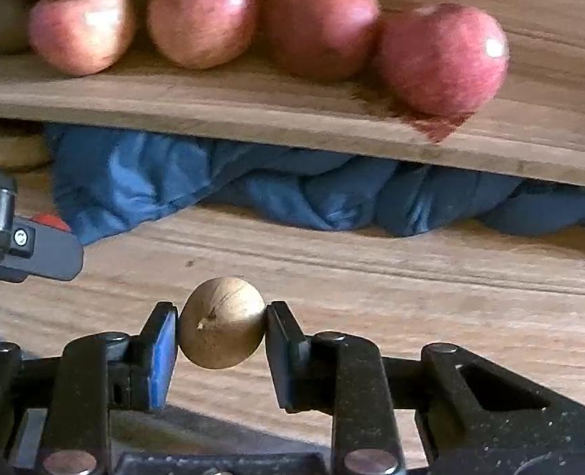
Estimate how far from the lens the spot at pixel (297, 92) is. Round it.
0.27 m
Estimate how far from the lens the spot at pixel (558, 149) is. Round it.
0.25 m
Estimate how far from the lens the spot at pixel (92, 327) is. Round it.
0.24 m
Estimate how far from the lens the spot at pixel (550, 260) is. Round it.
0.28 m
Estimate how far from the lens the spot at pixel (326, 375) is. Round it.
0.10 m
Estimate how far from the lens the spot at pixel (565, 160) is. Round it.
0.24 m
